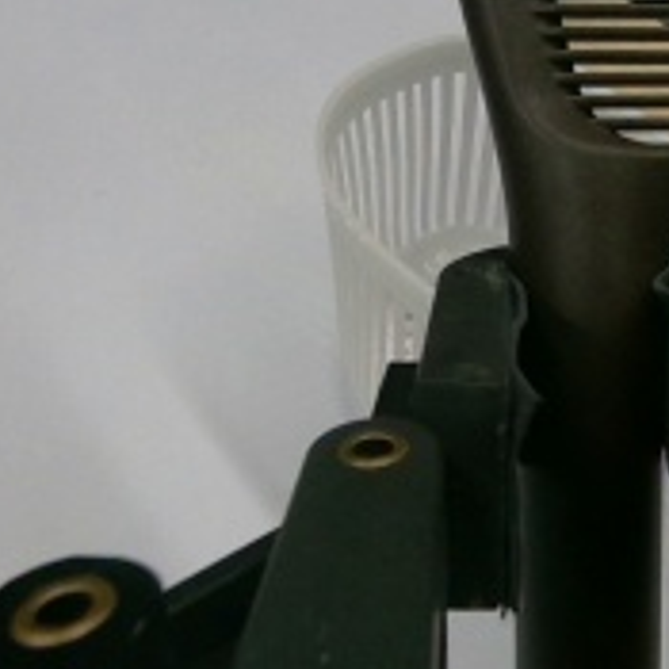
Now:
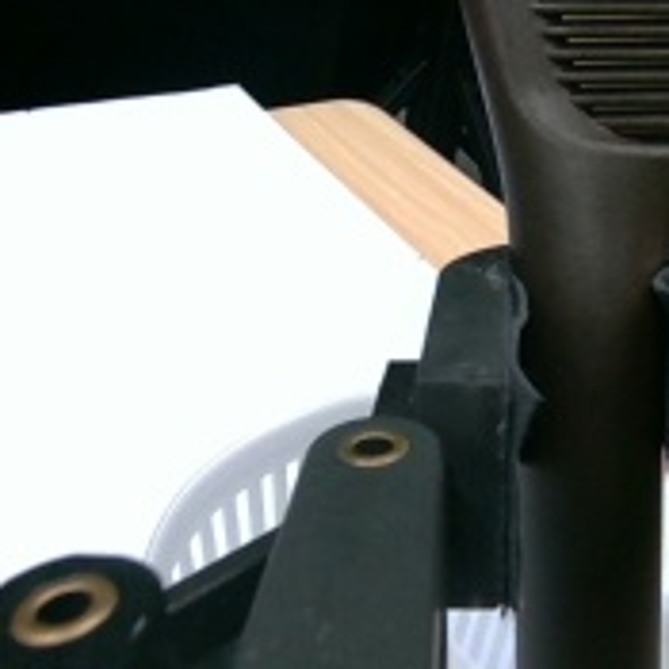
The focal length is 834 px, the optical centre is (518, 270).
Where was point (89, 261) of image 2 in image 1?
[186, 0]
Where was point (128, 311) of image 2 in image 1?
[228, 39]
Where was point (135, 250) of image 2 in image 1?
out of view
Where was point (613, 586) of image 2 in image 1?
on the gripper
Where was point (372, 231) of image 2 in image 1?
out of view
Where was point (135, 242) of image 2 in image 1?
out of view
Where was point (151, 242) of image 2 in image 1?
out of view
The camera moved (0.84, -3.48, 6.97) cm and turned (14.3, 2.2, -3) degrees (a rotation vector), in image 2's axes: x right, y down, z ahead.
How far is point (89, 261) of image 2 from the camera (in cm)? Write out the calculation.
Same point in image 1: (186, 0)
Lens distortion: small
Without the rotation = (186, 0) rotated by (-14.3, -2.2, 3) degrees = (175, 198)
Parallax in x = 175 - 89 = 86 px
Pixels from centre = 175 - 518 = -343 px
Depth = (focal length * move right - pixels from centre * move ahead) / parallax = (834 * 0.84 - (-343) * 6.97) / 86 = (700.56 - (-2390.71)) / 86 = 3091.27 / 86 = 35.9 cm
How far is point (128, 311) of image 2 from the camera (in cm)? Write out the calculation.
Same point in image 1: (228, 39)
Lens distortion: small
Without the rotation = (228, 39) rotated by (-14.3, -2.2, 3) degrees = (210, 236)
Parallax in x = 210 - 128 = 82 px
Pixels from centre = 210 - 518 = -308 px
Depth = (focal length * move right - pixels from centre * move ahead) / parallax = (834 * 0.84 - (-308) * 6.97) / 82 = (700.56 - (-2146.76)) / 82 = 2847.32 / 82 = 34.7 cm
